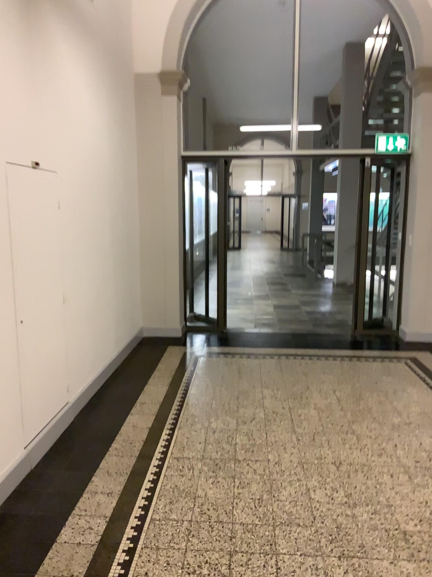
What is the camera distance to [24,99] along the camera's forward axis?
2725mm

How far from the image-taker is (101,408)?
361 centimetres

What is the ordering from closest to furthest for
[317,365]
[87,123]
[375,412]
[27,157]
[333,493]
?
[333,493]
[27,157]
[375,412]
[87,123]
[317,365]

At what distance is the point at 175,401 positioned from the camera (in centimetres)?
370

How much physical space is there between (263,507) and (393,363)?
2594 mm

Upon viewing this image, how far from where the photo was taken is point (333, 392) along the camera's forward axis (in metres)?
3.87

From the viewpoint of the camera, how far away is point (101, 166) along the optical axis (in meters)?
4.25

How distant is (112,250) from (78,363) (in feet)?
4.41

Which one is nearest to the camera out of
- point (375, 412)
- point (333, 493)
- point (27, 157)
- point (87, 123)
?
point (333, 493)

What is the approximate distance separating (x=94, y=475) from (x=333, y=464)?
53.5 inches

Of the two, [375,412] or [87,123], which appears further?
[87,123]

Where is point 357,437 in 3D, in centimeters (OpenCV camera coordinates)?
(92, 100, 311)

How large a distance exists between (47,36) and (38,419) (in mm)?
2397

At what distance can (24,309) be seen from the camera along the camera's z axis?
2732 mm

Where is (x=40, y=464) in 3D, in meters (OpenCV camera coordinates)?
(-1.02, 1.06, 2.81)

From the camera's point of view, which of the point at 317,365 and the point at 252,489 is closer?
the point at 252,489

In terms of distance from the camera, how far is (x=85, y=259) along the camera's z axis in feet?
12.3

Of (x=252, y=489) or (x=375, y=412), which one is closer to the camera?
(x=252, y=489)

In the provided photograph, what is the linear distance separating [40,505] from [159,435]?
907 mm

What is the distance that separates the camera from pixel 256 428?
10.7 ft

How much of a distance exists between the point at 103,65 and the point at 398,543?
13.7 feet

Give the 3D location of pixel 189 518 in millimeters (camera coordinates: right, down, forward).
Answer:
(-126, 1136, 2318)

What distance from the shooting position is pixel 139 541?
217 cm
